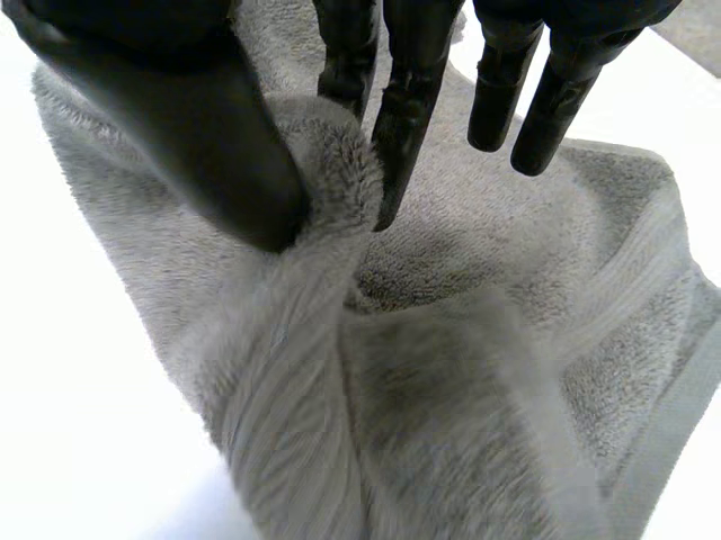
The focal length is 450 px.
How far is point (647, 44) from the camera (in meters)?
0.593

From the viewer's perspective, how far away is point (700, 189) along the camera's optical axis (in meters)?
0.381

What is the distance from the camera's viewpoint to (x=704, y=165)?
41.1cm

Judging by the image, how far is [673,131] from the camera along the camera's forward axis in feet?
1.444

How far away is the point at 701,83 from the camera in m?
0.556

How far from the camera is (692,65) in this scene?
0.590m

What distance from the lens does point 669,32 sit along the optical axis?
63.6cm

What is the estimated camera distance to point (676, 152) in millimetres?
412

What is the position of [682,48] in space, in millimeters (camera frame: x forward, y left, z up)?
(626, -463, 310)

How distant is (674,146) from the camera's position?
0.420m
